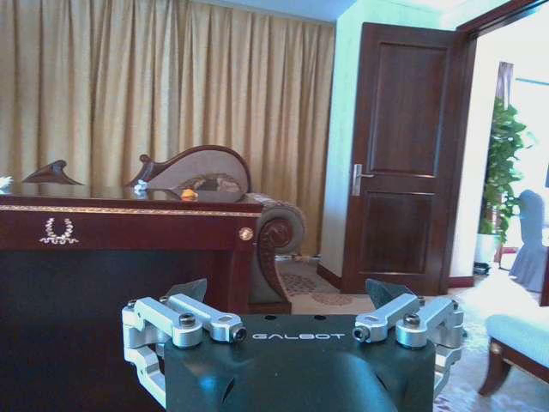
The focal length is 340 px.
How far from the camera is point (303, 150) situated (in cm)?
339.6

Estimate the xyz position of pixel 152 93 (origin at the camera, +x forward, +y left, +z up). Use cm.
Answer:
(293.7, 104.2, 99.9)

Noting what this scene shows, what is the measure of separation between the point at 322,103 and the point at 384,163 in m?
1.174

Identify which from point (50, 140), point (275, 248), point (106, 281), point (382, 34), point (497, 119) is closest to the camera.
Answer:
point (106, 281)

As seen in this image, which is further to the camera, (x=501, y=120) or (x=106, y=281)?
(x=501, y=120)

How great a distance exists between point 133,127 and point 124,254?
1924mm

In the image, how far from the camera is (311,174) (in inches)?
136.62

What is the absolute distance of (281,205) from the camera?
6.146ft

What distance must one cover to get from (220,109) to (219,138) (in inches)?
10.62

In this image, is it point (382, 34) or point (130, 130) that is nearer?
point (382, 34)

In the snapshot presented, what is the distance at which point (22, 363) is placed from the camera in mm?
1329

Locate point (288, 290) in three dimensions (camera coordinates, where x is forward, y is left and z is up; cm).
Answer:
(259.7, -13.6, -63.9)

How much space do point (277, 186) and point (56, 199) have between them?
2.554m

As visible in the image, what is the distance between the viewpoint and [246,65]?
10.319 feet

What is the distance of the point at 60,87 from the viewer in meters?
2.736

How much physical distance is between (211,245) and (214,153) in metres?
1.652

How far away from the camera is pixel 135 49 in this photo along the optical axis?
9.374 ft

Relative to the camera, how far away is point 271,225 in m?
1.865

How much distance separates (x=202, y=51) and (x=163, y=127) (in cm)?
77.0

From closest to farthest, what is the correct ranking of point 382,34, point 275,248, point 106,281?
point 106,281 < point 275,248 < point 382,34

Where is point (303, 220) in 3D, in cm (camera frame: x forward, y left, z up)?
(192.1, -18.4, -7.0)

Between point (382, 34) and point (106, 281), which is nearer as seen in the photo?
point (106, 281)

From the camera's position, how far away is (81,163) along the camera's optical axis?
280.6 cm
